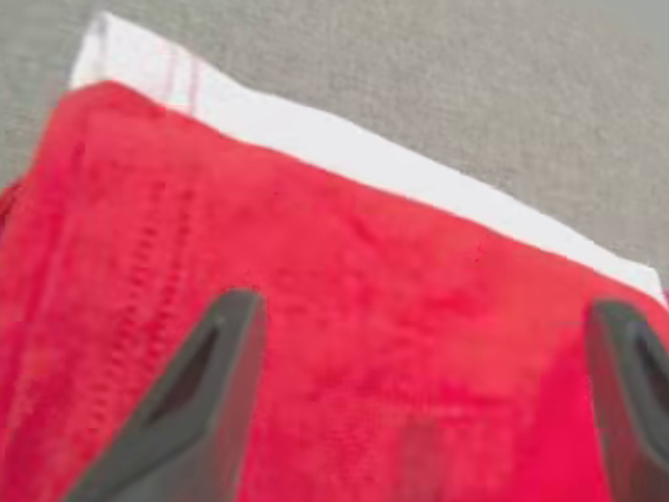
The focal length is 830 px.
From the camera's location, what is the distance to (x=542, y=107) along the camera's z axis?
27.4cm

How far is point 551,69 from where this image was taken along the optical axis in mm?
288

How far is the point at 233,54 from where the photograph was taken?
238 mm

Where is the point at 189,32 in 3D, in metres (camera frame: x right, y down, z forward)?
(-0.040, -0.062, 0.238)

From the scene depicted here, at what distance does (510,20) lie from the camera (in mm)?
295

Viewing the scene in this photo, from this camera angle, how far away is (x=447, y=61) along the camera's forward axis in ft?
0.88

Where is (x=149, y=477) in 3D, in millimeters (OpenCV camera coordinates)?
(-17, 22, 80)

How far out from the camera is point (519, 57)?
284 mm

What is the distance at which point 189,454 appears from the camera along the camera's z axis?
0.273 feet

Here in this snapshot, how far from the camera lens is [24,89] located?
211 millimetres

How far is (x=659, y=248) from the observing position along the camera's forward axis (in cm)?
26.2
